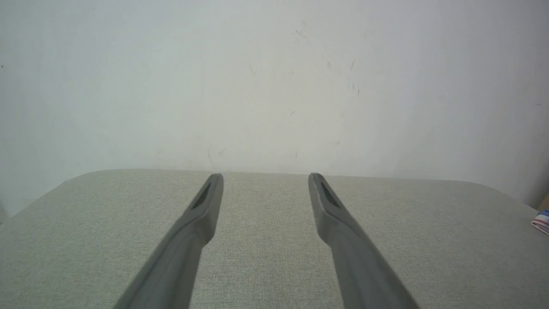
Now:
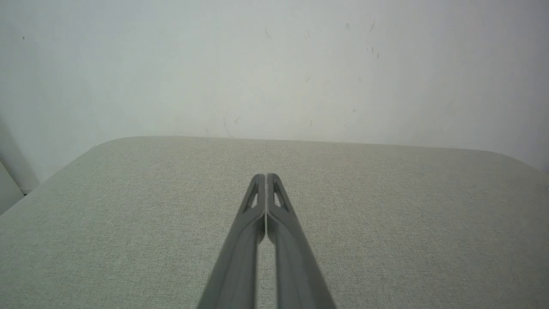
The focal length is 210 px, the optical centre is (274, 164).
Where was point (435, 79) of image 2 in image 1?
[413, 113]
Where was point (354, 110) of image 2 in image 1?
[338, 142]
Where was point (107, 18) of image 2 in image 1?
[91, 51]
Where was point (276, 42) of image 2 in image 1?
[261, 78]
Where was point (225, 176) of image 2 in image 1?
hidden
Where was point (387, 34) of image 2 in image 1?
[366, 72]
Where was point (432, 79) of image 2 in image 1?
[411, 113]
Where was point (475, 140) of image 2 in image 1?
[456, 169]
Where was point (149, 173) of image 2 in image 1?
[121, 214]
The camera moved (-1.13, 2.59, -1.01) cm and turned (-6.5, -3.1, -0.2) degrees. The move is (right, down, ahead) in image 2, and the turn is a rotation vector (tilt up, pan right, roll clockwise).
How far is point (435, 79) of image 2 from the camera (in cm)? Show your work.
Same point in image 1: (413, 113)
Lens distortion: small
Corrected for the turn = (413, 113) rotated by (6.5, 3.1, 0.2) degrees = (436, 85)
Shift in y = 85 - 79 = 6 px, too small to triangulate
Depth: about 59.4 cm
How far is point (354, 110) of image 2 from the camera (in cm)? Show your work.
Same point in image 1: (338, 142)
Lens distortion: small
Corrected for the turn = (338, 142) rotated by (6.5, 3.1, 0.2) degrees = (352, 117)
Shift in y = 117 - 110 = 7 px, too small to triangulate
Depth: about 64.4 cm
